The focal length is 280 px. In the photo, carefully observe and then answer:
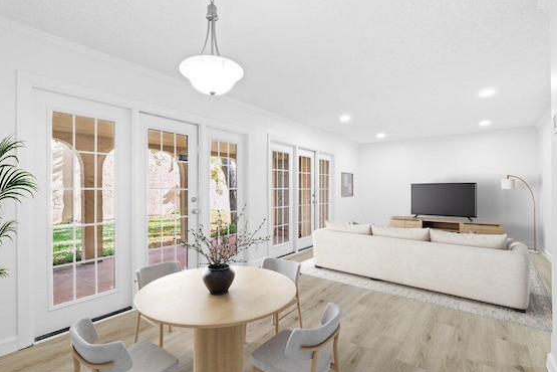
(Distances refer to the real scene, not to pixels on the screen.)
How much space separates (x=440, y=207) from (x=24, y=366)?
281 inches

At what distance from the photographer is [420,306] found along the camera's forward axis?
10.1ft

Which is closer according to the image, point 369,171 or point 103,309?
point 103,309

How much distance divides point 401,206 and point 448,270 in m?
4.25

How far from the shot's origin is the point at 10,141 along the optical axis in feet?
6.98

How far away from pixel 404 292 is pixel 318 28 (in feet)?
10.0

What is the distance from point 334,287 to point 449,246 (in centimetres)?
142

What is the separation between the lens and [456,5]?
2.01 m

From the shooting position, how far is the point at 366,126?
5.73 meters

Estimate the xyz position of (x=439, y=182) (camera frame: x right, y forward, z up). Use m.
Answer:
(3.83, 6.86, 0.08)

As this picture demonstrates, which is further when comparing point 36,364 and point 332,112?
point 332,112

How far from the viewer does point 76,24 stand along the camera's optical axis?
2.16 meters

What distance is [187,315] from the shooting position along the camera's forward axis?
141 cm

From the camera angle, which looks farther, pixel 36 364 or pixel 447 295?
pixel 447 295

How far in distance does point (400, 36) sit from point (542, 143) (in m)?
4.84

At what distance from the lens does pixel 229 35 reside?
92.5 inches

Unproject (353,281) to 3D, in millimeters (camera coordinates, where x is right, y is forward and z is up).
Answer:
(1015, 3843, -1288)

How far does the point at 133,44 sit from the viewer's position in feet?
8.13

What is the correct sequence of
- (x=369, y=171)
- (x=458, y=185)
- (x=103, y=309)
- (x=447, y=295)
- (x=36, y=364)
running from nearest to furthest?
(x=36, y=364) → (x=103, y=309) → (x=447, y=295) → (x=458, y=185) → (x=369, y=171)

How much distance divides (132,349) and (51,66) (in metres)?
2.37

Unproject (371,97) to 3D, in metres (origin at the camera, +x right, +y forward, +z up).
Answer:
(1.29, 3.96, 1.23)

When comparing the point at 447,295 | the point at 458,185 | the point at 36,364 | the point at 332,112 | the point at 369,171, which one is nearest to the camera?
the point at 36,364

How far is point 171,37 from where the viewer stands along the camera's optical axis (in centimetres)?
238
